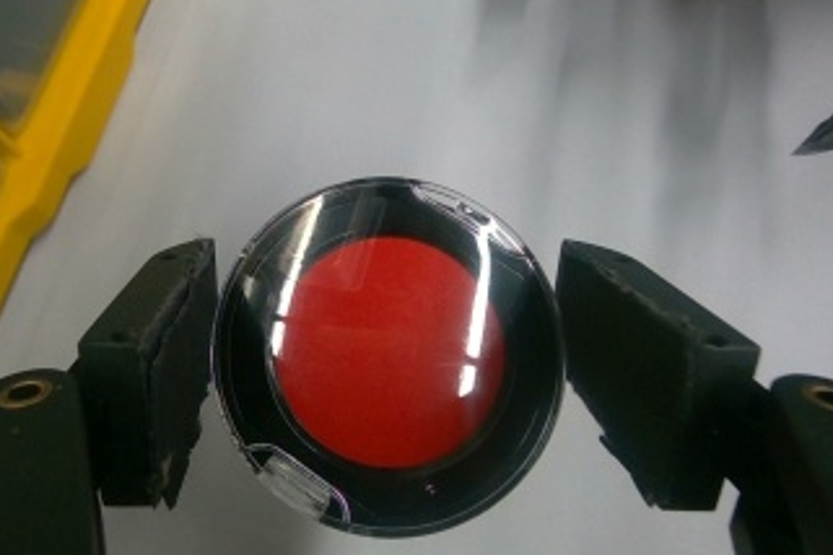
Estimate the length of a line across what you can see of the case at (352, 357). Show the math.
True span ≈ 5.1 cm
Edge pixels: (214, 357), (561, 357)
Apparent span = 561 - 214 = 347 px
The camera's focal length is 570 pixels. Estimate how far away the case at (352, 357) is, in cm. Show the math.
Depth = focal length · true span / apparent span = 570 · 5.1 / 347 = 8.4 cm
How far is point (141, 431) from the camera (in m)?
0.07
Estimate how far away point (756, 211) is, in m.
0.21
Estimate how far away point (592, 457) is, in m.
0.18
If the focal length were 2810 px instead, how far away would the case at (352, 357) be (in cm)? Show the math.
Depth = focal length · true span / apparent span = 2810 · 5.1 / 347 = 41.3 cm
